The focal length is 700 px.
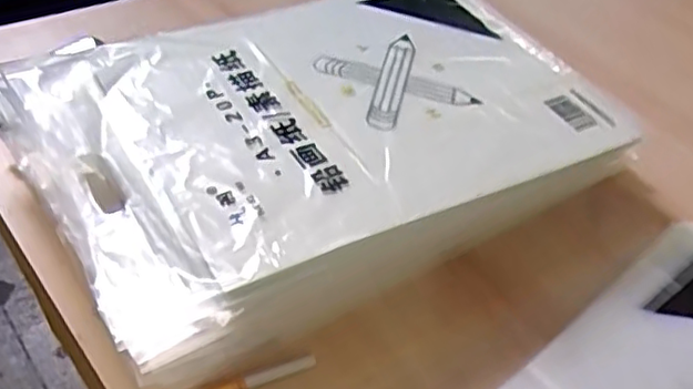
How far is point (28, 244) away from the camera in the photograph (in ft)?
1.830

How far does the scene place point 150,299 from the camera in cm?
45.3

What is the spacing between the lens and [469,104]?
2.105 ft

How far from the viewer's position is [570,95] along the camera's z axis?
0.672 m

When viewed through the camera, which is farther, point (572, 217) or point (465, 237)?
point (572, 217)

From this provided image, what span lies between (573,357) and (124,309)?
334 millimetres

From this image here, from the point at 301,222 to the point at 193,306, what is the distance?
102 millimetres

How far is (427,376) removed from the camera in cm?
52.3

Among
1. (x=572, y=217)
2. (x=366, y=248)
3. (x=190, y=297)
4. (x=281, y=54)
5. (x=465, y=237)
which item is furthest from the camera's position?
(x=281, y=54)

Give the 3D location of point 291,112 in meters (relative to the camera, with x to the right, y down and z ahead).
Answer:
(-0.047, -0.069, 0.593)

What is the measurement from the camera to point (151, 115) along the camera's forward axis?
575 mm

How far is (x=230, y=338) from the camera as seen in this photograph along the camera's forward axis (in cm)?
46.0

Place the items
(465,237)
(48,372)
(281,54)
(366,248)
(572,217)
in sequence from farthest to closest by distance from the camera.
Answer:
(48,372)
(281,54)
(572,217)
(465,237)
(366,248)

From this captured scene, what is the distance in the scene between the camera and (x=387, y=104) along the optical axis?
2.041 ft

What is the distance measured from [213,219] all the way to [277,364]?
0.370ft

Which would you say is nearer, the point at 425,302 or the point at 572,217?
the point at 425,302

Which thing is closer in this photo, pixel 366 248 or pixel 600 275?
pixel 366 248

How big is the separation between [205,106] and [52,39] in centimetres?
29.8

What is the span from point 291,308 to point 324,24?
1.161ft

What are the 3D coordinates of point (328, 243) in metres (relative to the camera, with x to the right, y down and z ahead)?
(-0.013, 0.035, 0.499)

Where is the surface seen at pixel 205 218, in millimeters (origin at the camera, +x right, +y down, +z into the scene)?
(-101, 17, 501)

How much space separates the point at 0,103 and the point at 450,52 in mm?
414

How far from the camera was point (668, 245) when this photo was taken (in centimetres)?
64.9
